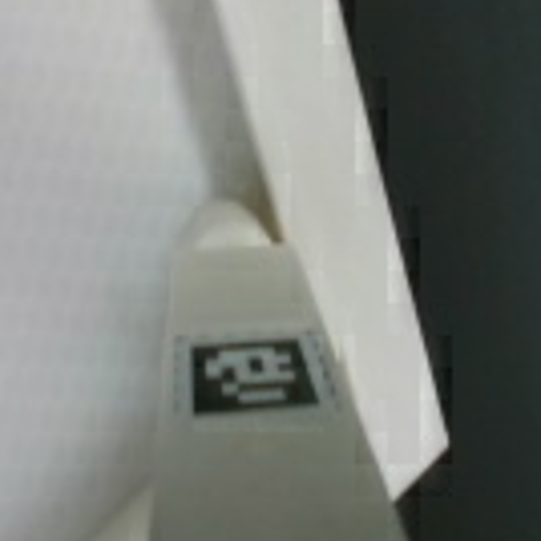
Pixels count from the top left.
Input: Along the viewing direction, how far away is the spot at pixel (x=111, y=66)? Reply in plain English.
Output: That's 186 mm.
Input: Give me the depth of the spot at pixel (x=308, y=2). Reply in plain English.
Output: Looks like 165 mm.
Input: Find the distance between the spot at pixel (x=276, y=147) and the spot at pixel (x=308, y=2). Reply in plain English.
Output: Roughly 22 mm.
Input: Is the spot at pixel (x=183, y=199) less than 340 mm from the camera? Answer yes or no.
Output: yes
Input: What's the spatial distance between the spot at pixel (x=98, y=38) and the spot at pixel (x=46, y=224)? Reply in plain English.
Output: Straight line: 35 mm.
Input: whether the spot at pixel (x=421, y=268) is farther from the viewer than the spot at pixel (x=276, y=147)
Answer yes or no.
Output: yes
